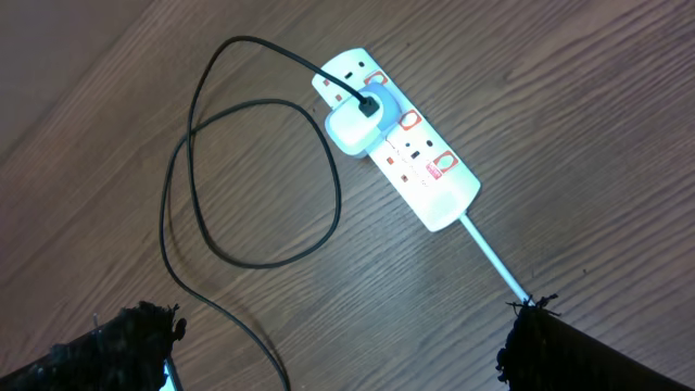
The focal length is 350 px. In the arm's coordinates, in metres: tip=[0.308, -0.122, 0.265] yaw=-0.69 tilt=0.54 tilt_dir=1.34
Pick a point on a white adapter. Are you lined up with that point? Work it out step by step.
White adapter: pixel (394, 136)
Going straight down, the gripper lands at: (413, 241)
Gap right in the picture ≈ -0.016 m
Gap up in the picture ≈ 0.105 m
Picture right, in the arm's axes = (cos(yaw), sin(yaw)) = (cos(-0.69), sin(-0.69)) = (0.771, -0.637)
Picture up, in the arm's axes = (-sin(yaw), cos(yaw)) = (0.637, 0.771)
Move = gap right × picture right + gap up × picture up = -0.016 × (0.771, -0.637) + 0.105 × (0.637, 0.771) = (0.055, 0.091) m
Target = tip + move = (0.308, -0.122) + (0.055, 0.091) = (0.363, -0.031) m
Distance to move = √(0.055² + 0.091²) = 0.106 m
Lined up (within 0.02 m)? 0.106 ≥ 0.02, so no
